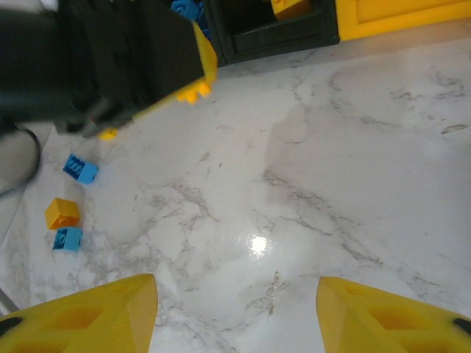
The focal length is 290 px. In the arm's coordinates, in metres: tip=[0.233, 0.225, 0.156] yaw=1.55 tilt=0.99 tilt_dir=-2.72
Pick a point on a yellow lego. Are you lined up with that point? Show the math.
Yellow lego: pixel (62, 213)
Where the gripper would land if lowered straight down: (350, 301)
Offset right in the picture ≈ -0.371 m
Offset up in the picture ≈ 0.118 m
Picture right, in the arm's axes = (cos(yaw), sin(yaw)) = (cos(1.55), sin(1.55)) = (0.021, 1.000)
Picture up, in the arm's axes = (-sin(yaw), cos(yaw)) = (-1.000, 0.021)
Move = offset right × picture right + offset up × picture up = -0.371 × (0.021, 1.000) + 0.118 × (-1.000, 0.021) = (-0.126, -0.369) m
New position = tip + move = (0.233, 0.225) + (-0.126, -0.369) = (0.107, -0.144) m
Distance to move = √((-0.126)² + (-0.369)²) = 0.390 m
Lined up (within 0.02 m)? 0.390 ≥ 0.02, so no
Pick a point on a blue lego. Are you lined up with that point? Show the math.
Blue lego: pixel (68, 239)
Where the gripper would land if lowered straight down: (350, 301)
Offset right in the picture ≈ -0.355 m
Offset up in the picture ≈ 0.082 m
Picture right, in the arm's axes = (cos(yaw), sin(yaw)) = (cos(1.55), sin(1.55)) = (0.021, 1.000)
Picture up, in the arm's axes = (-sin(yaw), cos(yaw)) = (-1.000, 0.021)
Move = offset right × picture right + offset up × picture up = -0.355 × (0.021, 1.000) + 0.082 × (-1.000, 0.021) = (-0.089, -0.353) m
New position = tip + move = (0.233, 0.225) + (-0.089, -0.353) = (0.144, -0.128) m
Distance to move = √((-0.089)² + (-0.353)²) = 0.364 m
Lined up (within 0.02 m)? 0.364 ≥ 0.02, so no
